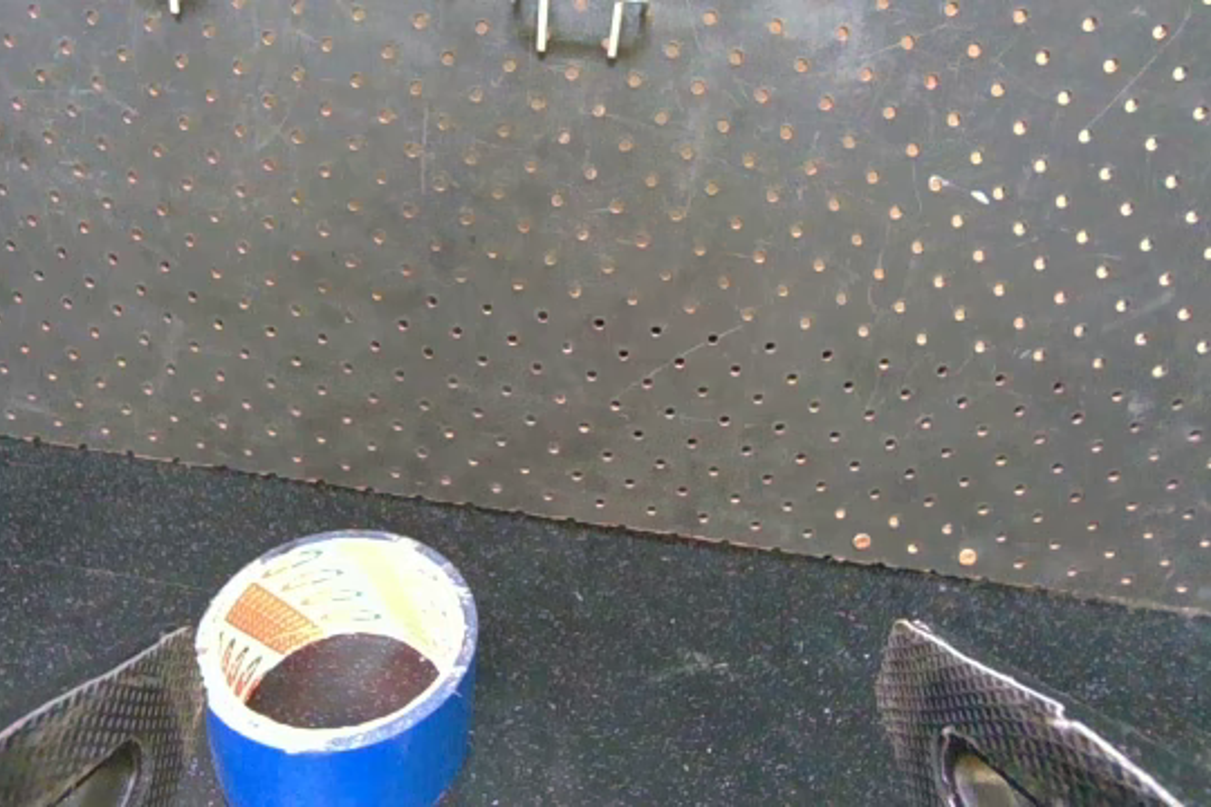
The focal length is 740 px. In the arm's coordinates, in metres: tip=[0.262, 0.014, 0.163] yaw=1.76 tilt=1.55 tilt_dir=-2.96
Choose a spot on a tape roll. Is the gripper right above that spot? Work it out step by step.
Tape roll: pixel (344, 671)
Where the gripper would land: below the picture
Gap right in the picture ≈ -0.065 m
Gap up in the picture ≈ 0.129 m
Picture right, in the arm's axes = (cos(yaw), sin(yaw)) = (cos(1.76), sin(1.76)) = (-0.188, 0.982)
Picture up, in the arm's axes = (-sin(yaw), cos(yaw)) = (-0.982, -0.188)
Move = gap right · picture right + gap up · picture up = -0.065 · (-0.188, 0.982) + 0.129 · (-0.982, -0.188) = (-0.114, -0.088) m
Target = tip + move = (0.262, 0.014) + (-0.114, -0.088) = (0.148, -0.074) m
Length of the move = √((-0.114)² + (-0.088)²) = 0.144 m
Lined up (within 0.02 m)? 0.144 ≥ 0.02, so no
